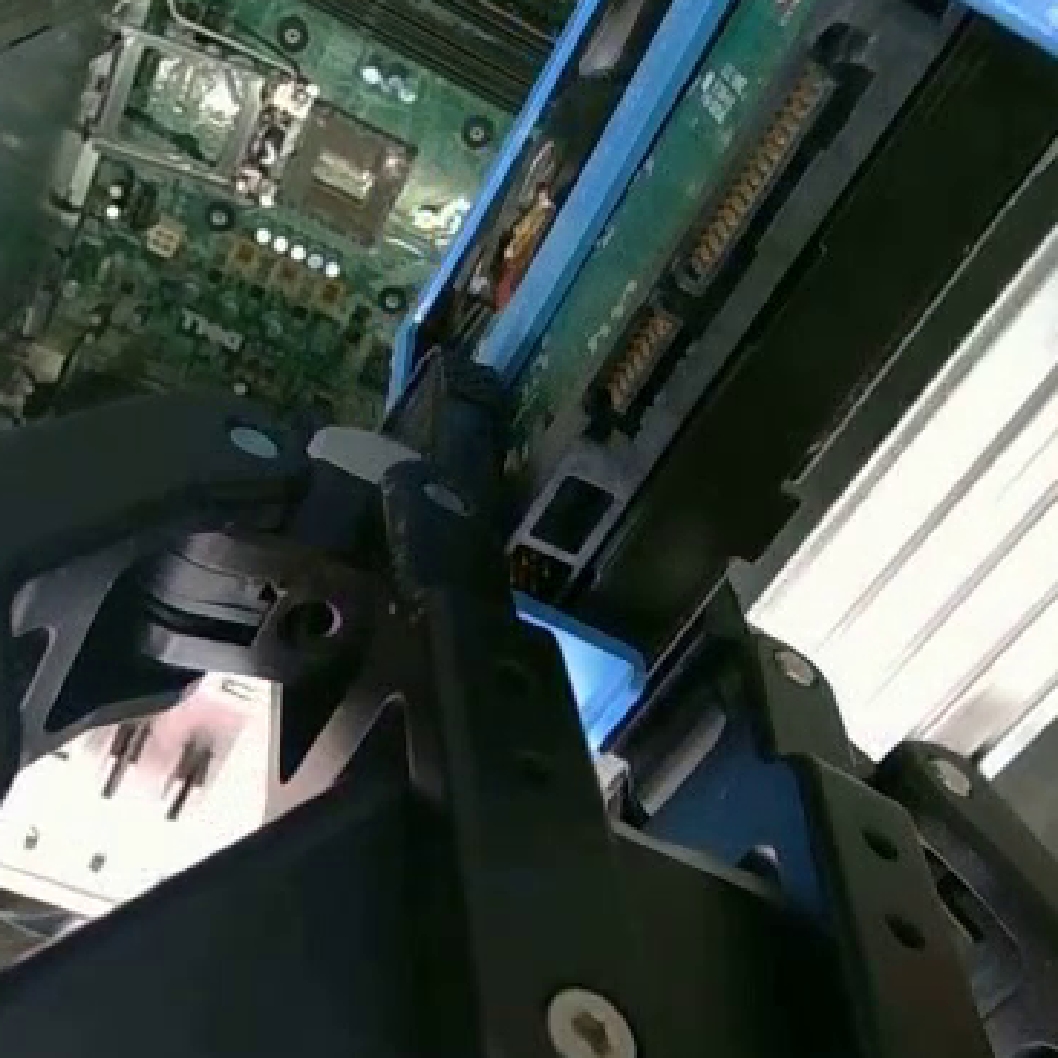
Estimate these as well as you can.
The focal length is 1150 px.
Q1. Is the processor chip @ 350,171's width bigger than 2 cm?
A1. yes

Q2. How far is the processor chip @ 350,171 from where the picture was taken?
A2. 43.3 cm

